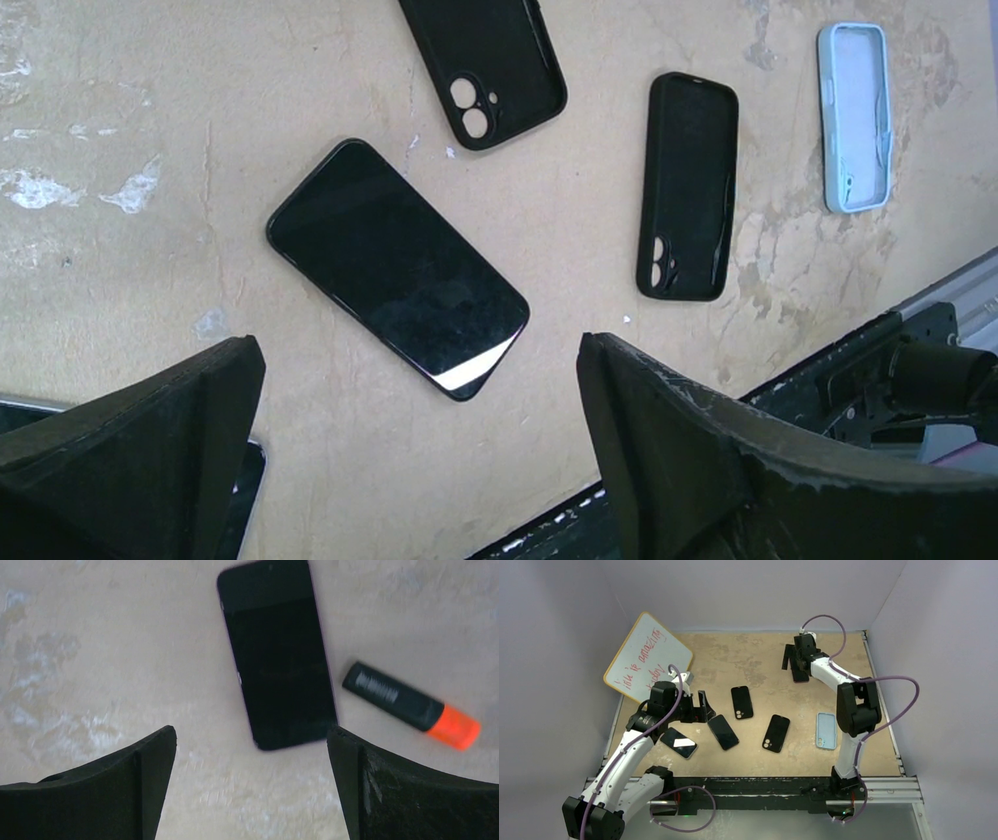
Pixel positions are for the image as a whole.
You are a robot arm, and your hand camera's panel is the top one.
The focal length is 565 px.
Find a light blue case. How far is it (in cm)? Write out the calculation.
Pixel: (855, 115)
Edges: (851, 23), (860, 211)
Size in pixels = sqrt((860 - 851)^2 + (211 - 23)^2) = 188 px
Real size: about 15.5 cm
Depth = focal length * real size / size in pixels = 565 * 15.5 / 188 = 46.6 cm
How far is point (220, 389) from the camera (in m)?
0.123
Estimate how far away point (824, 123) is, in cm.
44.9
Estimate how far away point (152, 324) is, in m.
0.253
